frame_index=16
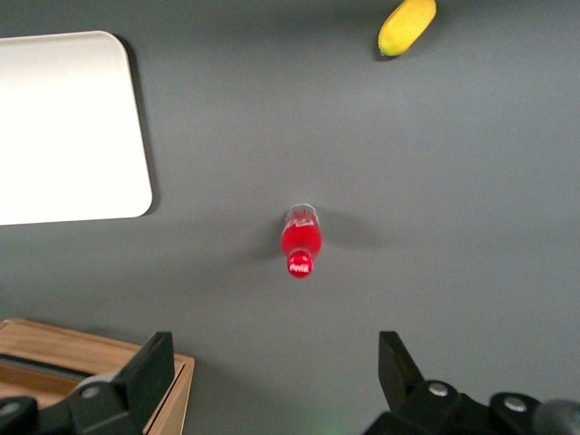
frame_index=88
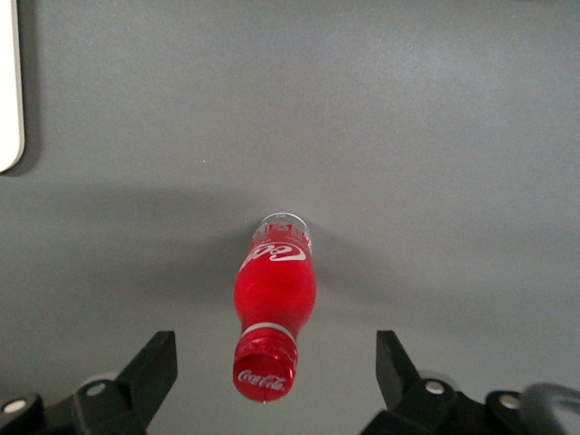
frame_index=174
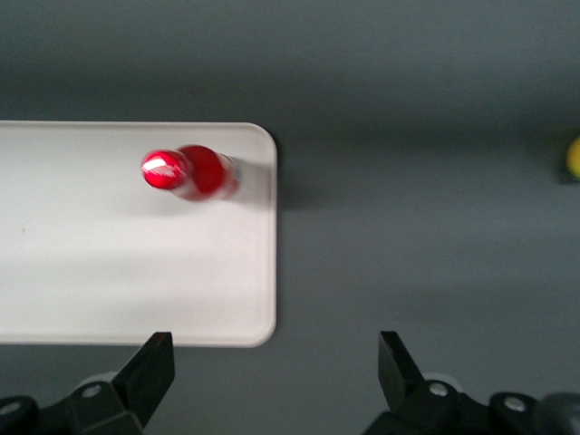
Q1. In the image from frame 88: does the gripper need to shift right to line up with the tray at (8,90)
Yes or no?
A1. No.

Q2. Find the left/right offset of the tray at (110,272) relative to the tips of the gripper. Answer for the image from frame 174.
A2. Roughly 8.5 inches left for the tray at (110,272).

